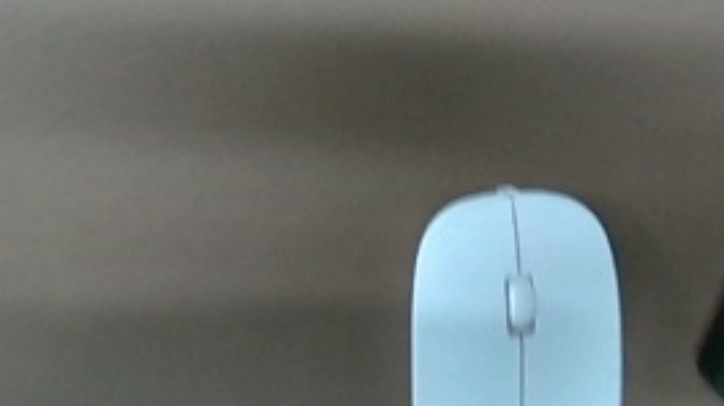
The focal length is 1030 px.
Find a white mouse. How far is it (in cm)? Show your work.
Location: (513, 295)
Endpoints: (412, 375), (621, 375)
Apparent span = 621 - 412 = 209 px
True span ~ 5.8 cm
Depth = focal length * true span / apparent span = 1030 * 5.8 / 209 = 28.6 cm
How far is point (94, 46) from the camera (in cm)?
26.2
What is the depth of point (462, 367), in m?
0.28
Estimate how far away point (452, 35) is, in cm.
27.2
